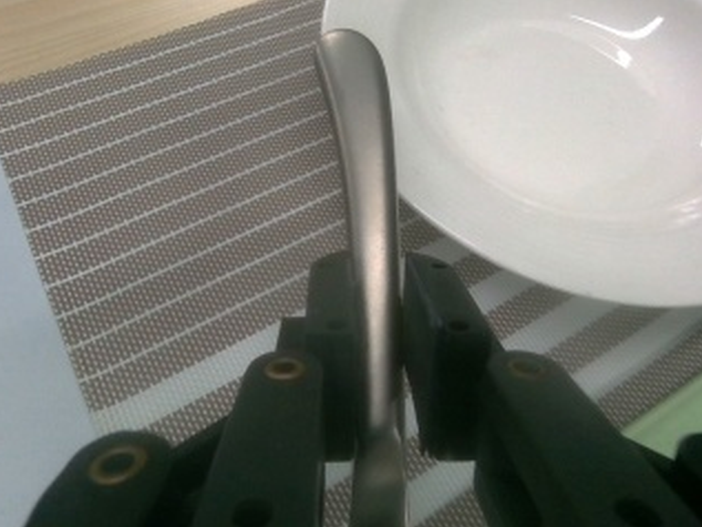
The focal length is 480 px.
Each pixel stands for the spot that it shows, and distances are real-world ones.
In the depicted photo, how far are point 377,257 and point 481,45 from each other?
174 millimetres

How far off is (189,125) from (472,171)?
119 millimetres

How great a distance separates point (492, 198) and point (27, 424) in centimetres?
17.4

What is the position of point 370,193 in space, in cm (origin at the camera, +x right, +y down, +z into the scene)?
(0.4, -1.4, 10.0)

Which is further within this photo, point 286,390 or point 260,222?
point 260,222

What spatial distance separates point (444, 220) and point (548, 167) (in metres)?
0.077

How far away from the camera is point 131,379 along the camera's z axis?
15.8 cm

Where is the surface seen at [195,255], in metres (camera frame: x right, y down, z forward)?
(-0.058, -0.003, 0.179)

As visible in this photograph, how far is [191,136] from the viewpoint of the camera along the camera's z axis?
200mm

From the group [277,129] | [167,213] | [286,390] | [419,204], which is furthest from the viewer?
[277,129]

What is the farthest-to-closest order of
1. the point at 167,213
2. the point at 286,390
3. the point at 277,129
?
the point at 277,129 → the point at 167,213 → the point at 286,390

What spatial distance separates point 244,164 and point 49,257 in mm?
81

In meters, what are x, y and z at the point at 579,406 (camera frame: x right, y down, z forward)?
(0.029, 0.018, 0.062)

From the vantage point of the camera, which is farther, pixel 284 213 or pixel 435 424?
pixel 284 213

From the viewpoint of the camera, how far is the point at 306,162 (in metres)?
0.200

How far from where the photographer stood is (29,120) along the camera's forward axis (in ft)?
0.638

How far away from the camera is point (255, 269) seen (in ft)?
0.587

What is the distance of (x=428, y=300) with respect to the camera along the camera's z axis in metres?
0.081

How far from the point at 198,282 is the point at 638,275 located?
15.0cm

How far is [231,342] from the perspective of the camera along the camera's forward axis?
0.167m

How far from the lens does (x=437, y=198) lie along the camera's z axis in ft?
0.531

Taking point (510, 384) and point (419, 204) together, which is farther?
point (419, 204)

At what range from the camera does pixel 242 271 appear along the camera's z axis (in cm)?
17.8
